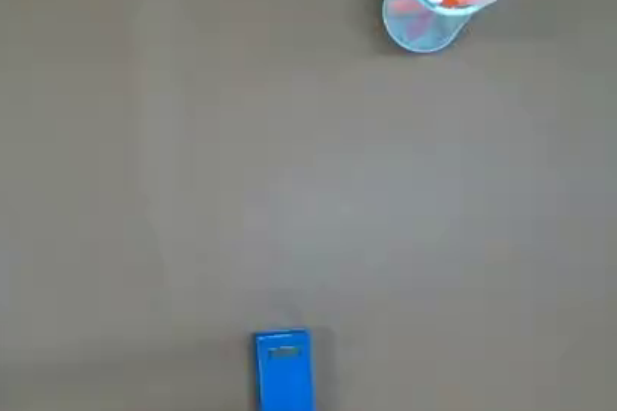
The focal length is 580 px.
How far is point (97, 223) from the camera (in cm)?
58.6
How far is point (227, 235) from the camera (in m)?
0.590
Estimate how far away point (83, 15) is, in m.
0.579
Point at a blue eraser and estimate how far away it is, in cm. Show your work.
Position in the image: (283, 351)
Edge pixels: (258, 388), (312, 384)
Size in the image = √((312 - 258)² + (388 - 384)²) = 54 px
True size ≈ 5.2 cm
Distance = focal length × true size / size in the image = 580 × 5.2 / 54 = 55.9 cm
